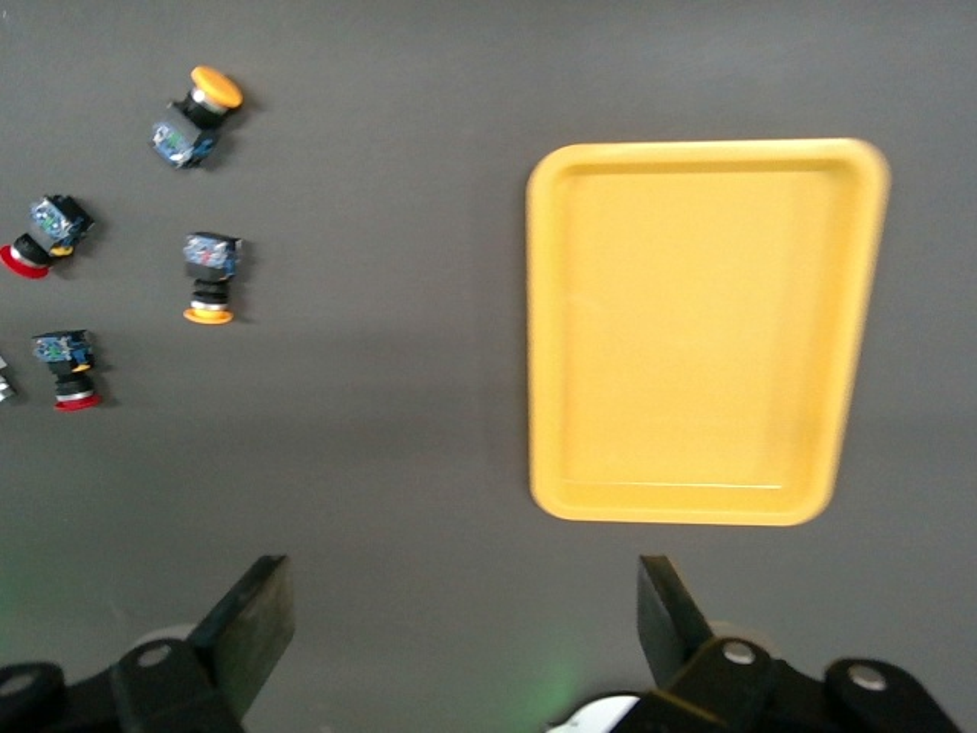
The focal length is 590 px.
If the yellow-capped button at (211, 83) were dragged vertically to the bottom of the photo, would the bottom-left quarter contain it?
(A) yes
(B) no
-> (A)
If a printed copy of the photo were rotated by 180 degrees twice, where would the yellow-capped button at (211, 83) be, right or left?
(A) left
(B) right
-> (A)
